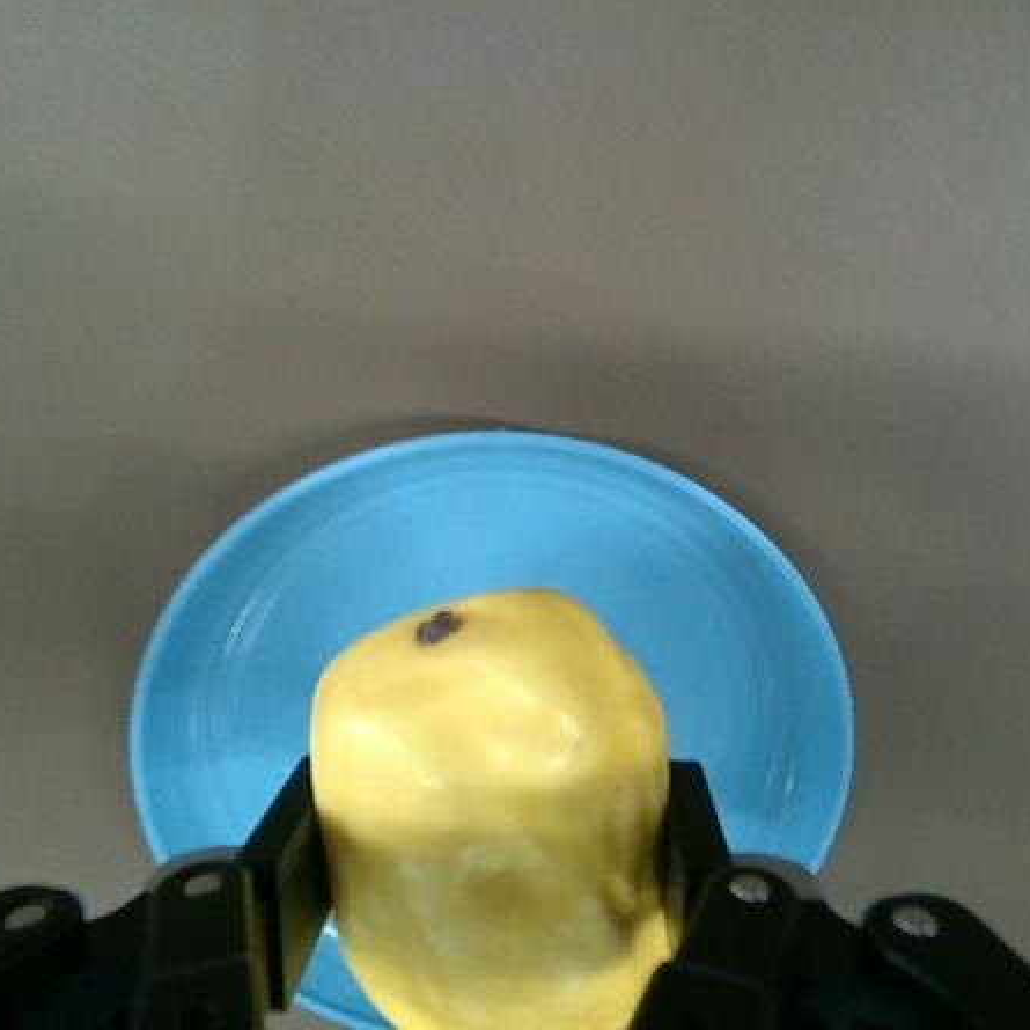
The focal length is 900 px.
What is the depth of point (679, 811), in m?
0.14
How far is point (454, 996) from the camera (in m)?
0.14
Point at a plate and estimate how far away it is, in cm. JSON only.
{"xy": [746, 614], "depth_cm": 24.4}
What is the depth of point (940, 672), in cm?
26.8
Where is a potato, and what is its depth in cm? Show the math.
Location: (491, 811)
Opposite edges: (321, 822), (665, 803)
Size in the image = √((665 - 321)² + (822 - 803)²) = 345 px
Real size ≈ 5.4 cm
Distance from the camera = focal length × real size / size in the image = 900 × 5.4 / 345 = 14.1 cm
